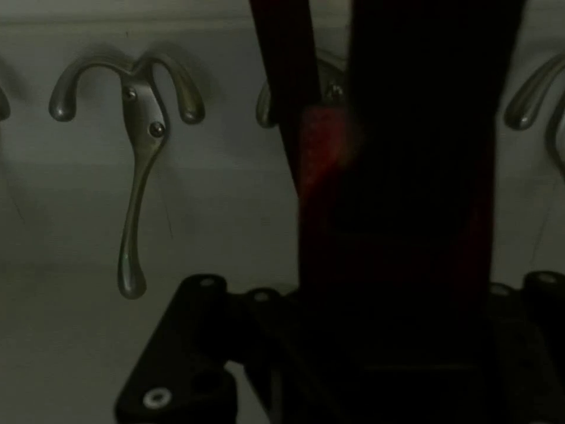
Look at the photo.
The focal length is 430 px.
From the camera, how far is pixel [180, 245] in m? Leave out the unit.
0.245
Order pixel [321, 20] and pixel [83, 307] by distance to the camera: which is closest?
pixel [321, 20]
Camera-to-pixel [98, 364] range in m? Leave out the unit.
0.213
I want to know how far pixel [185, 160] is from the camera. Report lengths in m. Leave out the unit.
0.215
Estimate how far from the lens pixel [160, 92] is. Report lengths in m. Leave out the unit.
0.196
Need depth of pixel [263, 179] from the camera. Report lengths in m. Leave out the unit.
0.213
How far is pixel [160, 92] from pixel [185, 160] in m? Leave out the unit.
0.035
